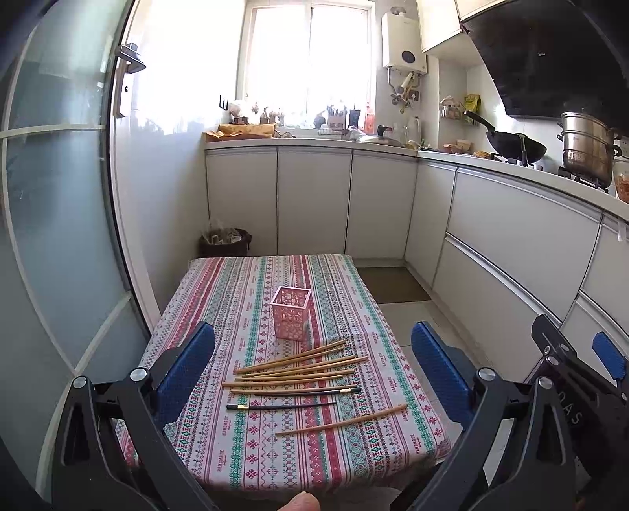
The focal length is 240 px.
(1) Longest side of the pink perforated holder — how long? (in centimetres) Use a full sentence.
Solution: The estimate for the length of the pink perforated holder is 13cm.
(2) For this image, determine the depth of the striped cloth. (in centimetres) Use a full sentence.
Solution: The striped cloth appears at a camera distance of 67cm.
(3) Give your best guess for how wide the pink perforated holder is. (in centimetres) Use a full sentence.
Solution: Edge to edge, the pink perforated holder spans 8cm.
